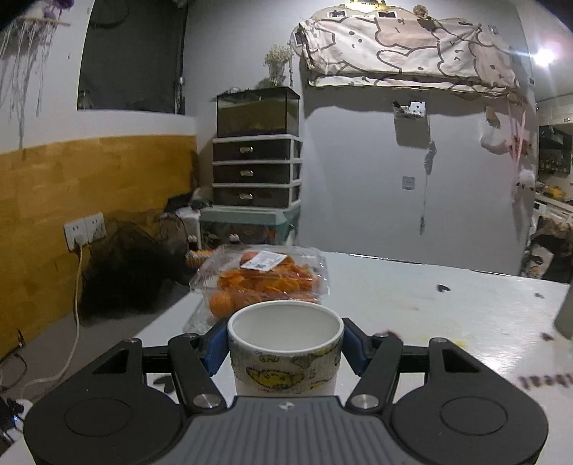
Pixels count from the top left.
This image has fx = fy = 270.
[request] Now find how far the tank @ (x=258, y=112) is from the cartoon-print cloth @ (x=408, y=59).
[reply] about 0.674 meters
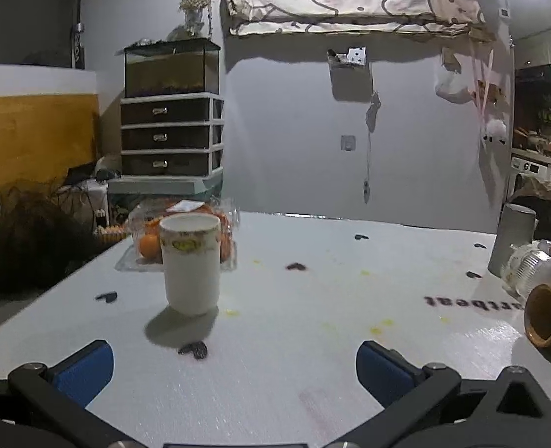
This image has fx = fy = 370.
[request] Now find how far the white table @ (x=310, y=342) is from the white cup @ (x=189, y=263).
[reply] about 0.145 meters
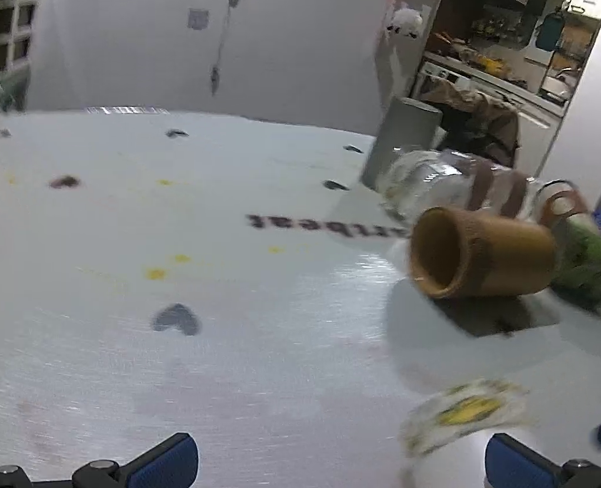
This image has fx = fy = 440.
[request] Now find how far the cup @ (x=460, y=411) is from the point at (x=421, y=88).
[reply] about 1.360 meters
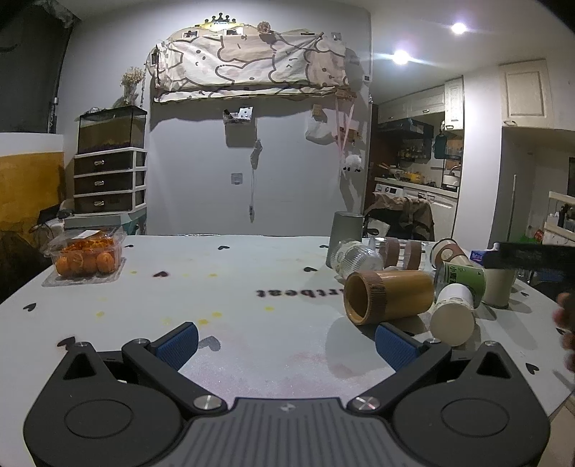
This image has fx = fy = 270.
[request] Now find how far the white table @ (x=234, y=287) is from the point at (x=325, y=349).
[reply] about 0.200 meters
